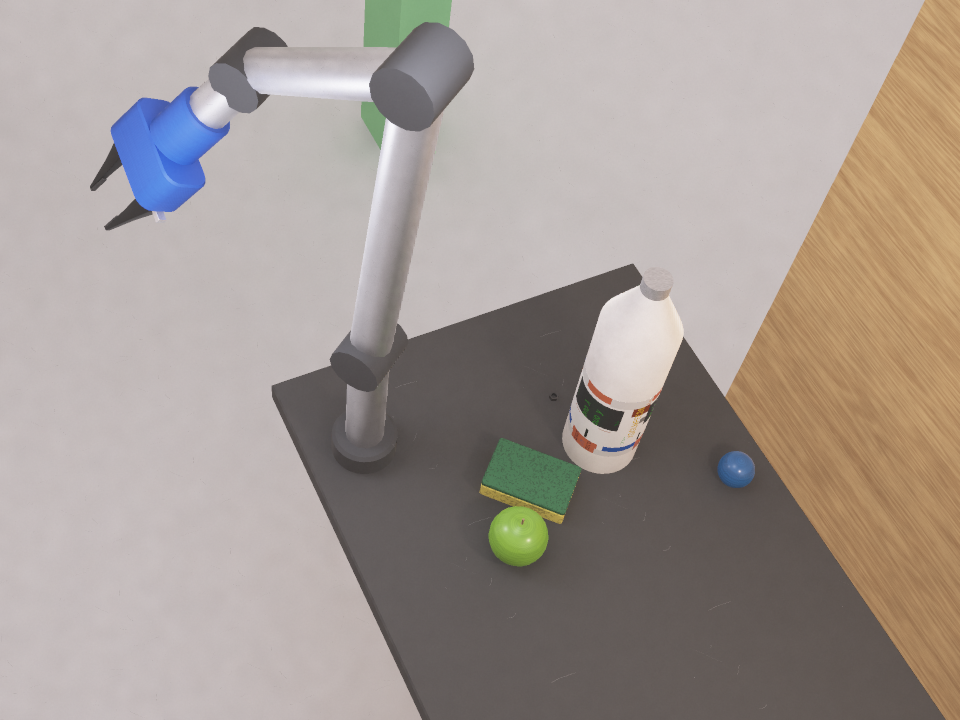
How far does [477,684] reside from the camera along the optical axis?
49.88 inches

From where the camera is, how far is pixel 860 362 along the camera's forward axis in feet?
5.856

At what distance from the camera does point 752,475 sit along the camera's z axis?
140.9 centimetres

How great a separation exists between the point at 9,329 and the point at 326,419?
1.238 meters

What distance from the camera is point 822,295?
1.816m

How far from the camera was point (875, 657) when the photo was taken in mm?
1331

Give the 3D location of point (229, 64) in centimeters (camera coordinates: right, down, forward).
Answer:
(-23.1, -27.3, 113.4)

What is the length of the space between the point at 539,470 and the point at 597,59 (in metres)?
1.870

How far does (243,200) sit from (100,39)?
1.977ft

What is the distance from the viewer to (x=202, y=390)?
2.376 meters

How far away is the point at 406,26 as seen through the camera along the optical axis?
2.429 metres

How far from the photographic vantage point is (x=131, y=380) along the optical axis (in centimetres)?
237.1

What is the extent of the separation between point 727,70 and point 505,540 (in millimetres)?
2060

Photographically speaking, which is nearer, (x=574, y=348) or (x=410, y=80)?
(x=410, y=80)

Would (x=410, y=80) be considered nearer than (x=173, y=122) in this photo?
Yes

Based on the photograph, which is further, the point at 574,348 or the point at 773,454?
the point at 773,454

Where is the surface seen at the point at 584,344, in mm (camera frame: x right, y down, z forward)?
(130, -19, 1526)

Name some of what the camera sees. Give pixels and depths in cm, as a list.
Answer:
- ball [736,469]: 140.1 cm
- bottle [623,374]: 125.7 cm
